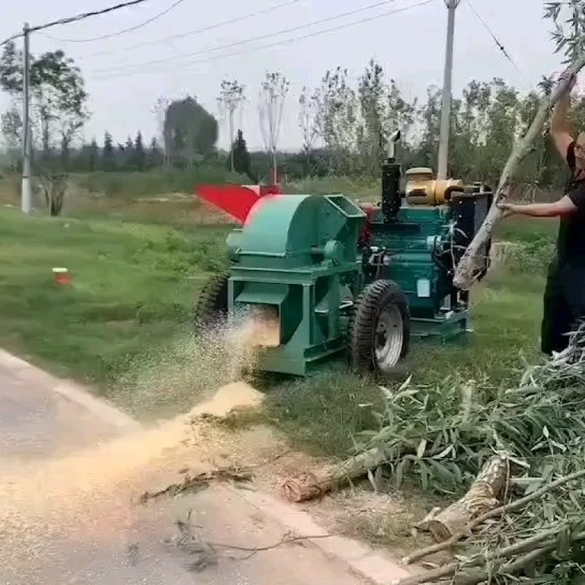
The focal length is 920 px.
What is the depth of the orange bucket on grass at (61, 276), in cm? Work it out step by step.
Endpoints: (53, 275), (70, 275)
Real span ≈ 19.2 cm
Apparent span = 70 − 53 = 17 px
Distance = focal length × real span / apparent span = 920 × 19.2 / 17 = 1039.1 cm
